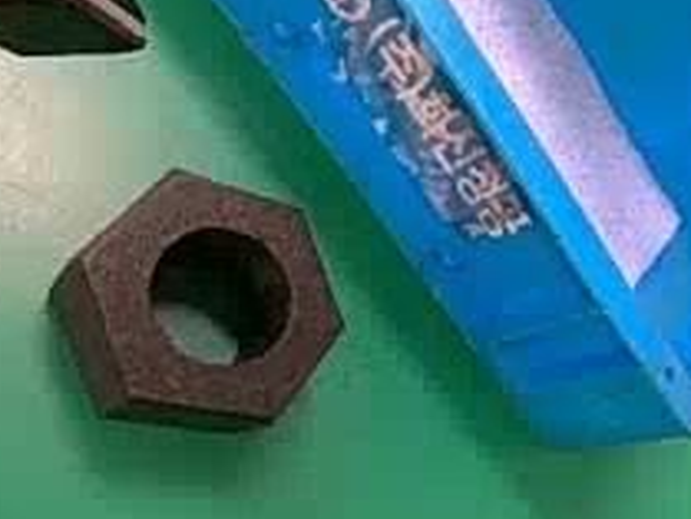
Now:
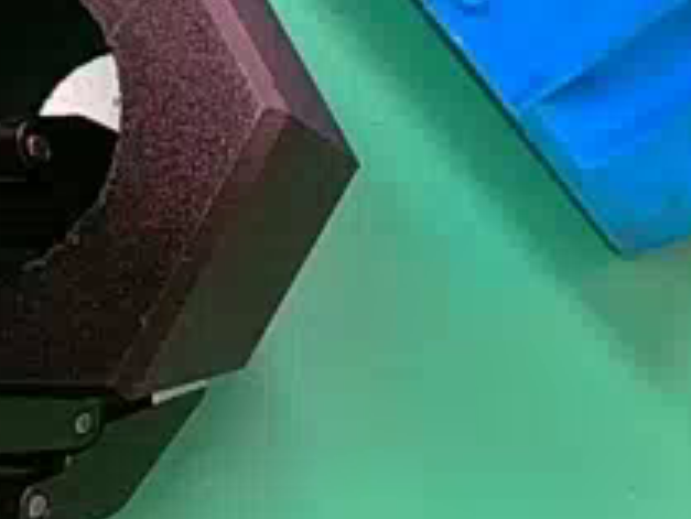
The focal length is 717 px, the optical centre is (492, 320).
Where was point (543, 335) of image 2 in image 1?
[479, 512]
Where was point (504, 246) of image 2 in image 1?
[456, 445]
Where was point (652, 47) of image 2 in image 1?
[569, 331]
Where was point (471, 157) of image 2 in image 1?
[438, 377]
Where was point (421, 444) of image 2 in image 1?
out of view
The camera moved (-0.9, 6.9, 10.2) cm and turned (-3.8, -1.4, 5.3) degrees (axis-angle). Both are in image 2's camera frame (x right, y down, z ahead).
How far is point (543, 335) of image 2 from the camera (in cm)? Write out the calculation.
Match in image 1: (479, 512)
Lens distortion: small
With the camera's turn undone = (479, 512) rotated by (3.8, 1.4, -5.3) degrees = (512, 462)
Disparity in y = 462 - 335 = 127 px
Pixels from centre = 462 - 320 = 142 px
Depth = (focal length * move down - pixels from centre * move ahead) / disparity = (717 * 6.9 - 142 * 10.2) / 127 = (4947.3 - 1448.4) / 127 = 3498.9 / 127 = 27.6 cm
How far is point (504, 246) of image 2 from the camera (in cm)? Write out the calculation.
Match in image 1: (456, 445)
Lens distortion: small
With the camera's turn undone = (456, 445) rotated by (3.8, 1.4, -5.3) degrees = (483, 398)
Disparity in y = 398 - 246 = 152 px
Pixels from centre = 398 - 320 = 78 px
Depth = (focal length * move down - pixels from centre * move ahead) / disparity = (717 * 6.9 - 78 * 10.2) / 152 = (4947.3 - 795.6) / 152 = 4151.7 / 152 = 27.3 cm
